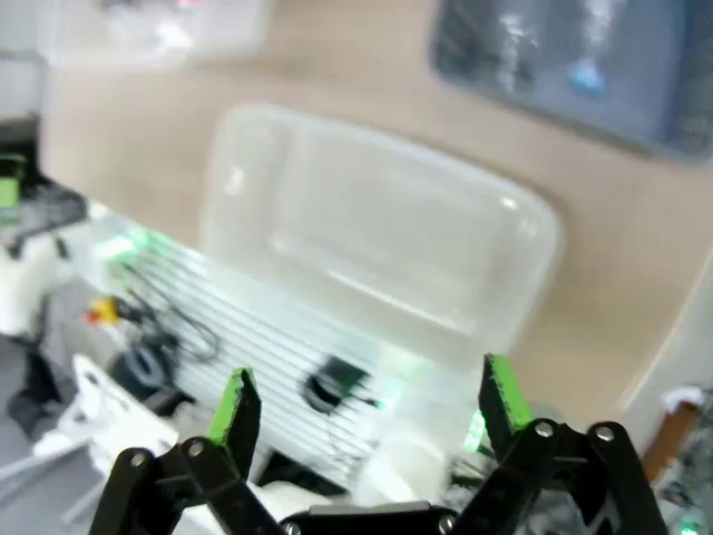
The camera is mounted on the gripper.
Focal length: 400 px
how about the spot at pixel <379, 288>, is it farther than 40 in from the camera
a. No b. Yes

a

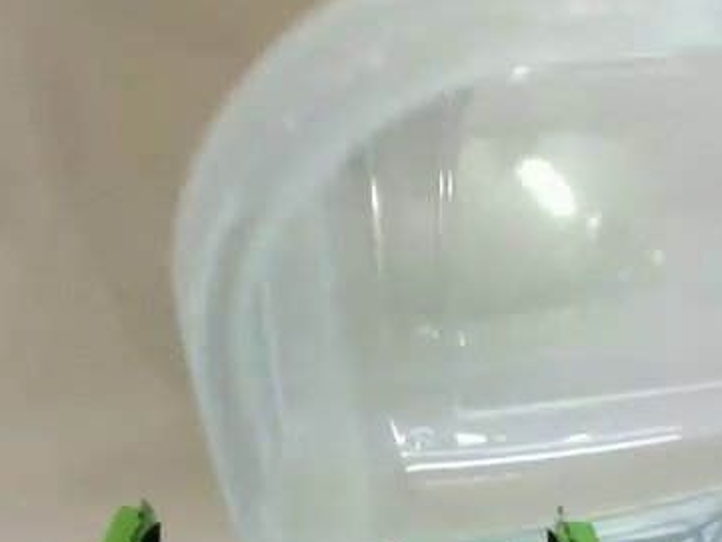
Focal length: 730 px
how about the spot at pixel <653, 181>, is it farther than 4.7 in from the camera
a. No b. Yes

b

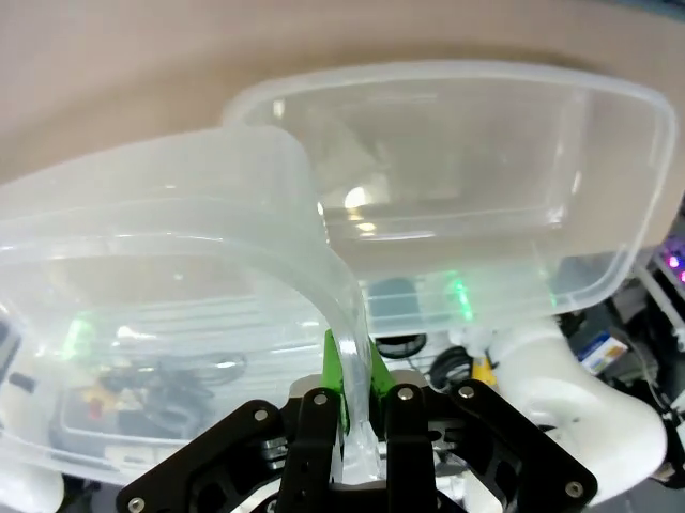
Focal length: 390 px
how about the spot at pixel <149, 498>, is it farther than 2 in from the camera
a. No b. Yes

b

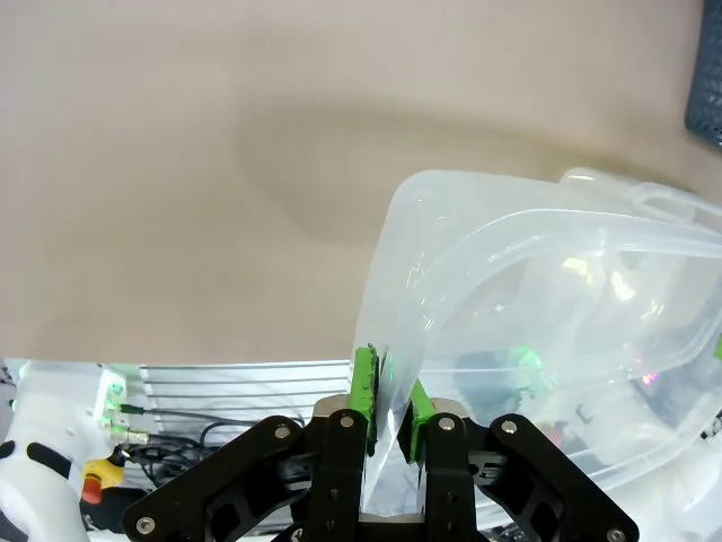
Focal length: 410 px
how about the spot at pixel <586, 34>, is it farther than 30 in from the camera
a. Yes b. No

b

